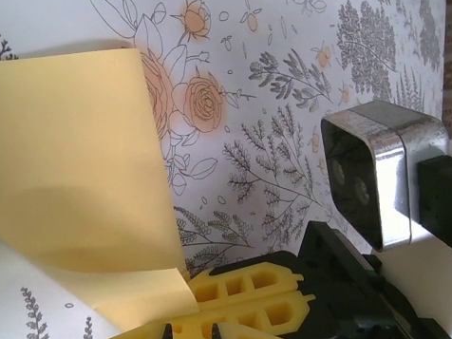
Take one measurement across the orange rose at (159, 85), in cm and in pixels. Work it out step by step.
True size: about 3.1 cm
Opposite edges: (152, 53), (168, 126)
Apparent size = sqrt((168 - 152)^2 + (126 - 53)^2) = 75 px
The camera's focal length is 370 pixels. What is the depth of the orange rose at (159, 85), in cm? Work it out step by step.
Depth = focal length * true size / apparent size = 370 * 3.1 / 75 = 15.3 cm
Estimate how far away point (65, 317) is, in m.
0.13
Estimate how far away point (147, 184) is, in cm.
15.0
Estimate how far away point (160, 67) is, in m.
0.16
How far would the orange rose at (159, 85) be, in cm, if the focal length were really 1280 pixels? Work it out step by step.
Depth = focal length * true size / apparent size = 1280 * 3.1 / 75 = 52.9 cm
